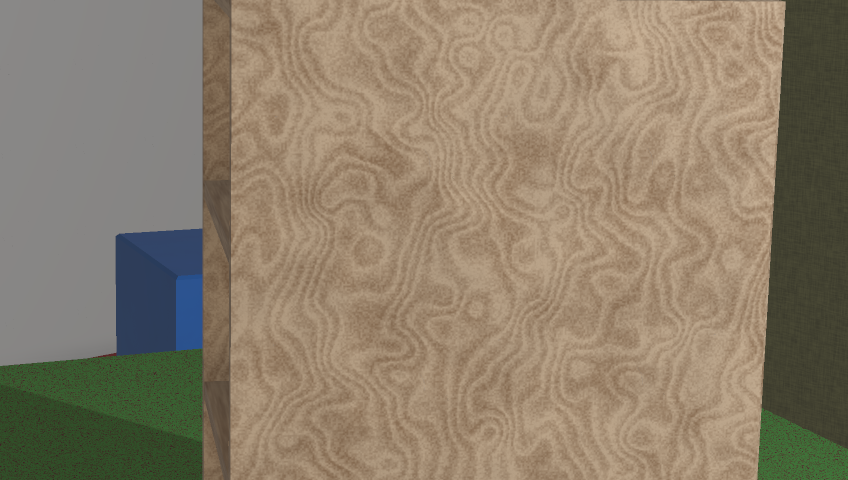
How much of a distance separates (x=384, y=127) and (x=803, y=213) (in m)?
3.047

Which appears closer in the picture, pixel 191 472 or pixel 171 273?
pixel 191 472

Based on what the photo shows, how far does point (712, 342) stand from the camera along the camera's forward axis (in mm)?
1139

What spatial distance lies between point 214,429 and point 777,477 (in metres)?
0.592

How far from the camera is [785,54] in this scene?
399.9 centimetres

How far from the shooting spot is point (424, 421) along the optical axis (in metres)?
1.117

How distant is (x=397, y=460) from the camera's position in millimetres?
1119

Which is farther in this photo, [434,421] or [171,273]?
[171,273]

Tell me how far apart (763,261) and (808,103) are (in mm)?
2913

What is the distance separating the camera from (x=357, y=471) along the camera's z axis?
1.116 meters

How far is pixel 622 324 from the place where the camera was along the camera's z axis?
1127mm

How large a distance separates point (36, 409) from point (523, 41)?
2.787ft

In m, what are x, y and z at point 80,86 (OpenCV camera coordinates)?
(-0.804, -0.359, 4.510)

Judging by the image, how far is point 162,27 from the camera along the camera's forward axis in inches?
182.88

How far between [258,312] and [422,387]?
10.6 centimetres

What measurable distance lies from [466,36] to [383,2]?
0.051 metres

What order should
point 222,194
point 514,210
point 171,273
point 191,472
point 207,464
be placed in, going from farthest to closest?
point 171,273 → point 191,472 → point 207,464 → point 222,194 → point 514,210

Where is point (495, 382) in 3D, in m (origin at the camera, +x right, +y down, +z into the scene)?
(0.042, 0.083, 1.120)

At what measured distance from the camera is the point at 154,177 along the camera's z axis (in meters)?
4.700

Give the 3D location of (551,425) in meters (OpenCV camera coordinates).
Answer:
(0.075, 0.109, 1.132)

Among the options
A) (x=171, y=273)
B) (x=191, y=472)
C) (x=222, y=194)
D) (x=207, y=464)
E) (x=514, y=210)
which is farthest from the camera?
(x=171, y=273)

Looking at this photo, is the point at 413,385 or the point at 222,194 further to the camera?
the point at 222,194

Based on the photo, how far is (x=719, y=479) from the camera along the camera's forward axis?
1158 mm
